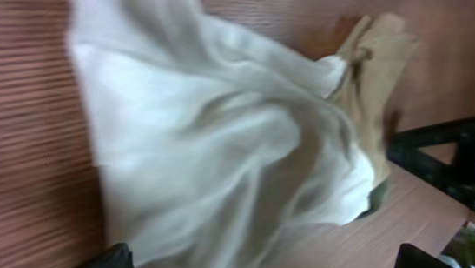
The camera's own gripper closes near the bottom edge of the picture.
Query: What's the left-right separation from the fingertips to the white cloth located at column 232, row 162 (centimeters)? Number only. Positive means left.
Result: 1.8
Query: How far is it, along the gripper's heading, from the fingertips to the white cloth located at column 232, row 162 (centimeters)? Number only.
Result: 6.6
